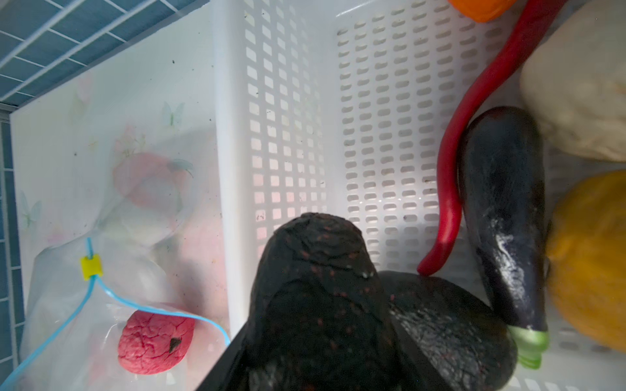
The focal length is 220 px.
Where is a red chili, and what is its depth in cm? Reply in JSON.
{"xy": [540, 12], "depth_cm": 13.6}
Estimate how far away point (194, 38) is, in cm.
27.9
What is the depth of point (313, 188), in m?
0.191
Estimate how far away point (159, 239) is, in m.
0.313
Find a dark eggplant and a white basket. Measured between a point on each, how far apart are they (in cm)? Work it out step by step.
Dark eggplant: at (500, 150), depth ≈ 12.6 cm
White basket: at (344, 79), depth ≈ 20.9 cm
Gap in the image plane ≈ 11.4 cm
Depth gap = 20.9 - 12.6 = 8.3 cm
Straight-line distance = √(gap in the image plane² + depth gap²) = √(11.4² + 8.3²) = 14.1 cm
